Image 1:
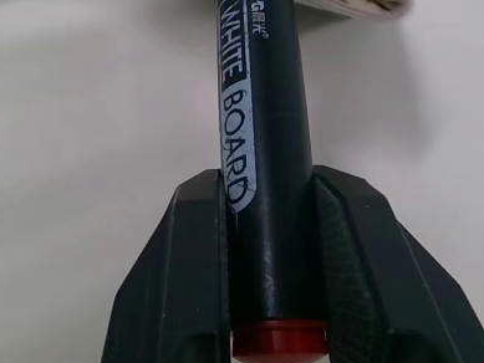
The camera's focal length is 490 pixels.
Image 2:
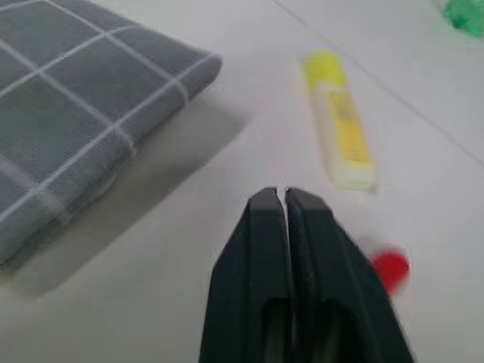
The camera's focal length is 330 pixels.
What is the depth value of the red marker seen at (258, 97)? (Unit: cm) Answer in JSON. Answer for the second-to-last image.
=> {"answer_cm": 9.5}
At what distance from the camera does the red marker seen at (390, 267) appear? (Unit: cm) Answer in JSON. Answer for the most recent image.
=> {"answer_cm": 14.2}
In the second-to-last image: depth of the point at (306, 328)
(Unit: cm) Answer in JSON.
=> {"answer_cm": 7.7}
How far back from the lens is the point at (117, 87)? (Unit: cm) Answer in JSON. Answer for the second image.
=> {"answer_cm": 14.5}
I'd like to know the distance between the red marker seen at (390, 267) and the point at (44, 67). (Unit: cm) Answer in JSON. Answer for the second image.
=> {"answer_cm": 17.4}
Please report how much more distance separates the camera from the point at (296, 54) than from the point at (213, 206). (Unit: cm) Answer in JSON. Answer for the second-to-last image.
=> {"answer_cm": 2.6}
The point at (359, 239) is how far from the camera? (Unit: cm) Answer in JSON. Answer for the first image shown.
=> {"answer_cm": 6.9}
